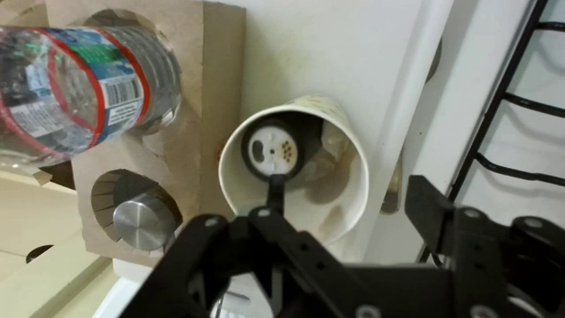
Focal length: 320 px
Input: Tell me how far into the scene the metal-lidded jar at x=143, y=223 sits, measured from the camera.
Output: 0.247 m.
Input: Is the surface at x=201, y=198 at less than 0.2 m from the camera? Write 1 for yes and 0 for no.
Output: 0
